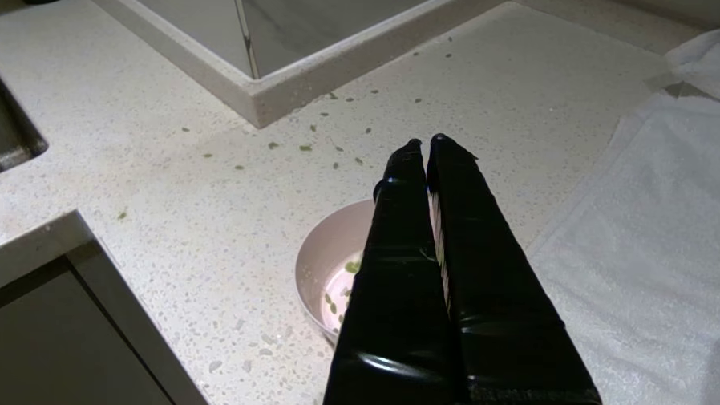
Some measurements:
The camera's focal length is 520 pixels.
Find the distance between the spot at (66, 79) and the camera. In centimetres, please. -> 61.0 centimetres from the camera.
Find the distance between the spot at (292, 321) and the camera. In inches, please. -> 14.3 inches or so.
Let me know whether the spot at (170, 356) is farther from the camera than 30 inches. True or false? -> false
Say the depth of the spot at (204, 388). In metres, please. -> The spot at (204, 388) sits about 0.336 metres away.
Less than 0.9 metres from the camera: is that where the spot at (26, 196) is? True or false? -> true
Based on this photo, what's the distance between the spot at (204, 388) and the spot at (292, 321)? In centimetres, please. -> It's about 6.8 centimetres.
